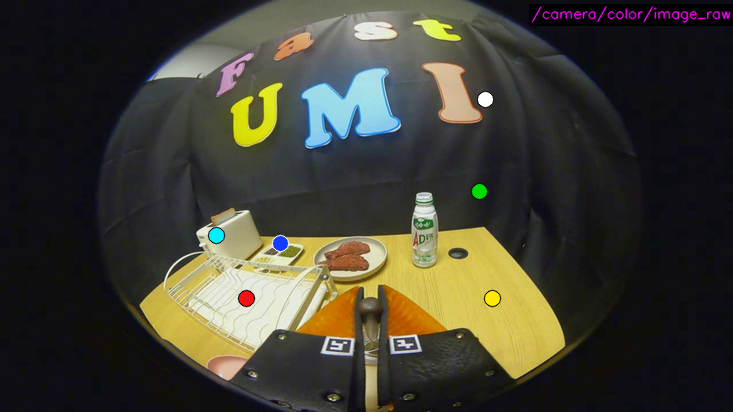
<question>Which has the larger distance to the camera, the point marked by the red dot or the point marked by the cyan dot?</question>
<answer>the point marked by the cyan dot</answer>
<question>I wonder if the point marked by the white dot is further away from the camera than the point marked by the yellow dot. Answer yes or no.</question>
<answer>yes</answer>
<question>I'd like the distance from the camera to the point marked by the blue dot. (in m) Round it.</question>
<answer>0.60 metres</answer>
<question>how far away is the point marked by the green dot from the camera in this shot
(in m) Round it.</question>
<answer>0.56 metres</answer>
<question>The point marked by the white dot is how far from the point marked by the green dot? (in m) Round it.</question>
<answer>0.39 metres</answer>
